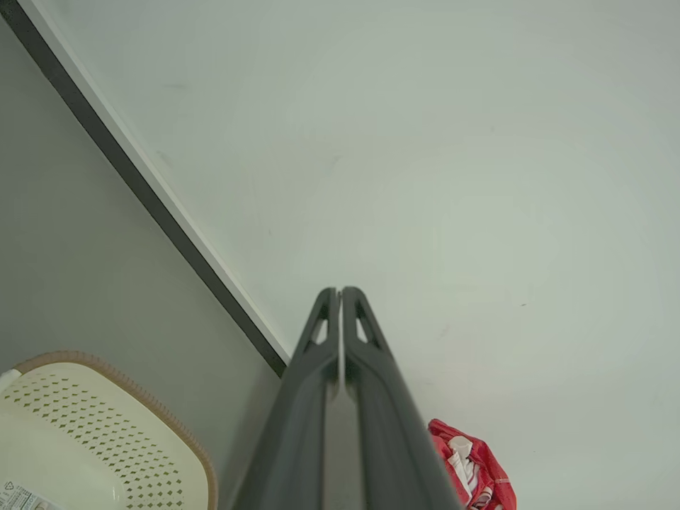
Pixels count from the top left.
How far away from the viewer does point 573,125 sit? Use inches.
I'd say 20.3 inches.
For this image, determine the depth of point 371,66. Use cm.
It's roughly 50.3 centimeters from the lens.
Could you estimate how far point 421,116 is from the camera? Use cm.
Somewhere near 53.1 centimeters.
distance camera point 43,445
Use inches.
15.3 inches from the camera.
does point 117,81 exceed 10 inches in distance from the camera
yes
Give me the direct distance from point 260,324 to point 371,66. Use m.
Around 0.559 meters, point to point.
